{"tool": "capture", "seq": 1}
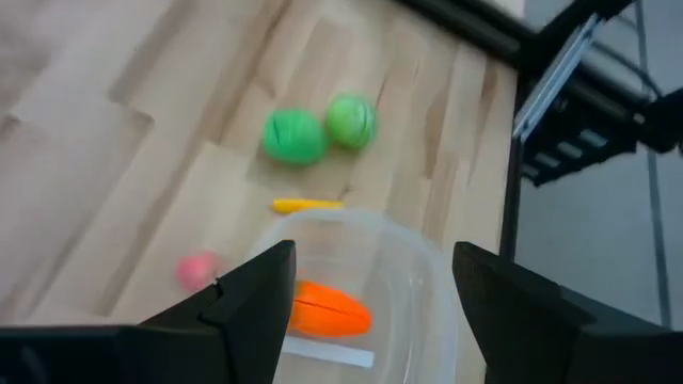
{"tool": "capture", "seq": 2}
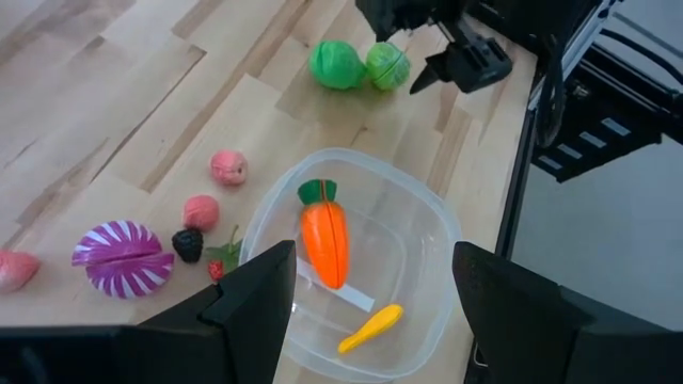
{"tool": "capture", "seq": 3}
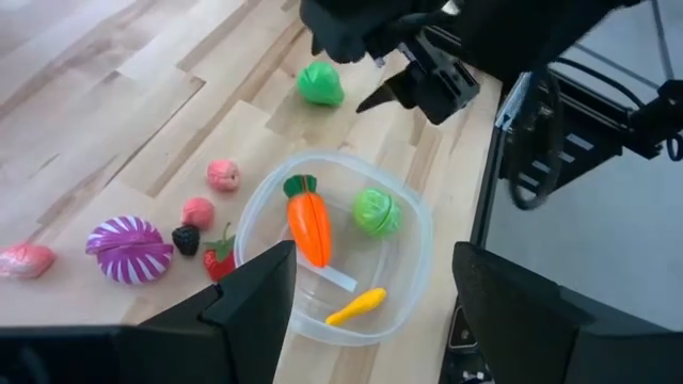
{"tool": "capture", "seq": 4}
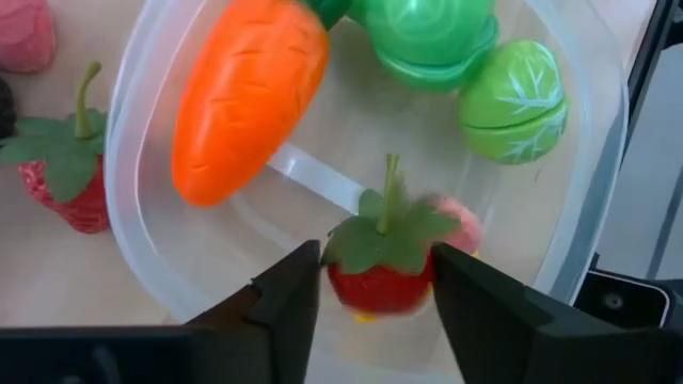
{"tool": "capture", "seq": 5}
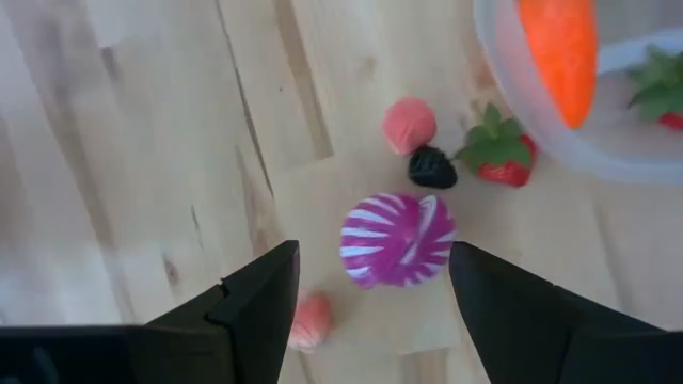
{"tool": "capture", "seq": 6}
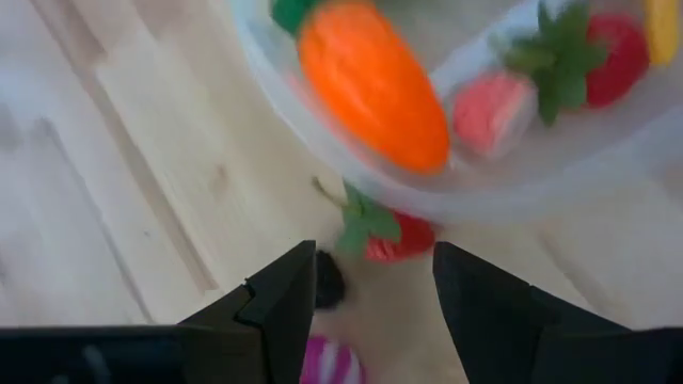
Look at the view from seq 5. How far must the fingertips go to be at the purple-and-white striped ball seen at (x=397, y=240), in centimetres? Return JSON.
{"value_cm": 5.4}
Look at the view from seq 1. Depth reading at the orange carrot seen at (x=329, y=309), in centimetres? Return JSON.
{"value_cm": 25.4}
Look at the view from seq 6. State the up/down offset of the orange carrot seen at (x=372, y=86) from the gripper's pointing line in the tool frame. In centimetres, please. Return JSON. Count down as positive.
{"down_cm": -5.0}
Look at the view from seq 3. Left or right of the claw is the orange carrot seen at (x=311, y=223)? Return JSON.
{"value": "left"}
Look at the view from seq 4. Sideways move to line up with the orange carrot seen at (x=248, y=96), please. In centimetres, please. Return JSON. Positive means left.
{"left_cm": 3.8}
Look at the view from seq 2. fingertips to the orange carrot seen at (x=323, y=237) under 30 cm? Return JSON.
{"value": true}
